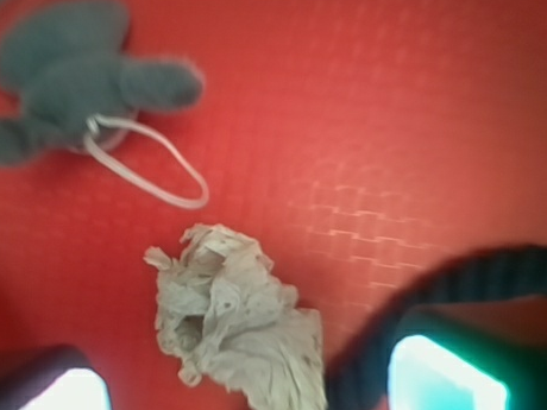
1. Could you estimate how far the surface at <435, 275> is from the camera? Roughly is fine.
Roughly 0.14 meters
2. Tell me how far into the scene the surface at <344, 260> sits, measured from the camera. Roughly is fine.
Roughly 0.14 meters
3. So how far is the surface at <433, 164> from the surface at <446, 73>? Roughly is fine.
Roughly 0.04 meters
4. camera to the surface at <489, 241> distance pls
Roughly is fine.
Roughly 0.14 meters
5. depth of the surface at <446, 73>
Roughly is fine.
Roughly 0.15 meters
